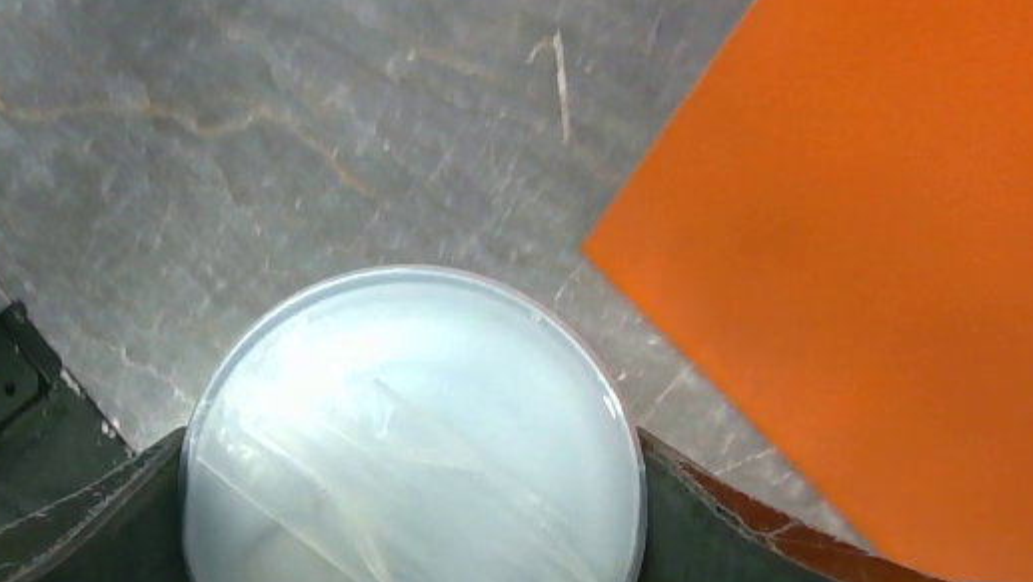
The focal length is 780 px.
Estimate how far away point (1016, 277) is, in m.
0.219
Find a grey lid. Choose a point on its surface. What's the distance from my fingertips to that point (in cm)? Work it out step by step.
Where the fingertips would meet: at (411, 454), depth ≈ 14.9 cm
Grey lid: at (414, 473), depth ≈ 12.4 cm
Ahead = object depth − fingertip depth = 12.4 − 14.9 = -2.5 cm
Right of the fingertips ≈ 0.1 cm
Down from the fingertips ≈ 0.0 cm
Total distance = √(ahead² + right² + down²) = √((-2.5)² + 0.1² + 0.0²) = 2.5 cm
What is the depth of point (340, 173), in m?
0.434
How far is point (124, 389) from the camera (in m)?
0.403
